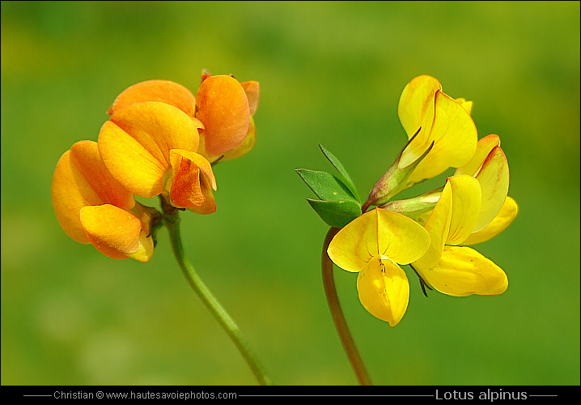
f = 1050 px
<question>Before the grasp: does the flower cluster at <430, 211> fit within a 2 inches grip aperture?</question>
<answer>Yes</answer>
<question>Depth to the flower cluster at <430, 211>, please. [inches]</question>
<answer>The camera is 5.3 inches from the flower cluster at <430, 211>.</answer>
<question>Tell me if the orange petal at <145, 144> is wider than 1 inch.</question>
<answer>No</answer>
